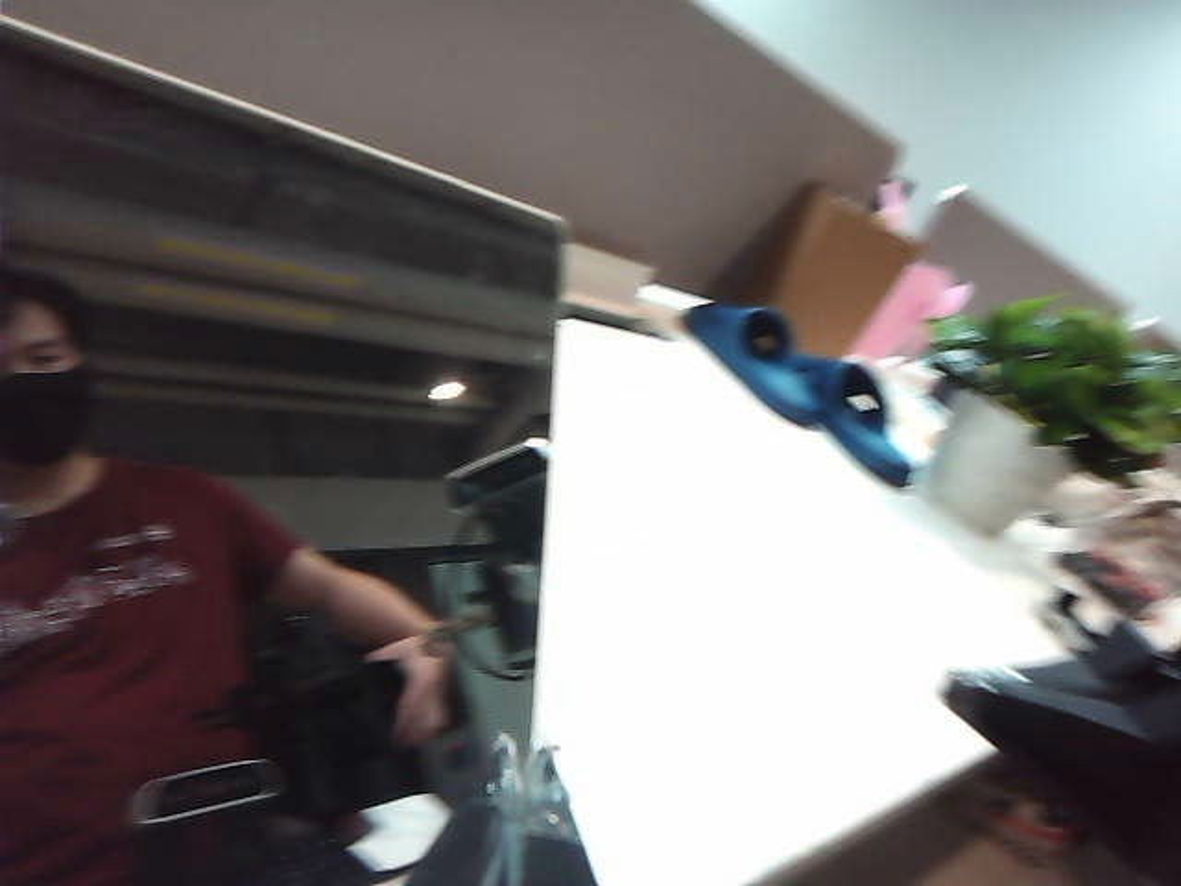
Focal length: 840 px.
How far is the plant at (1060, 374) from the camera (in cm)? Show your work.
True size ~ 13.3 cm
Edge pixels: (1030, 425), (1097, 313)
Size in pixels = sqrt((1097 - 1030)**2 + (425 - 313)**2) = 131 px
Distance from the camera = focal length * true size / size in pixels = 840 * 13.3 / 131 = 85.3 cm
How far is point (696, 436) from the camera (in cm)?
78.7
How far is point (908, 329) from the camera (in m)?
1.32
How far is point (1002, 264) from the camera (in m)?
1.51
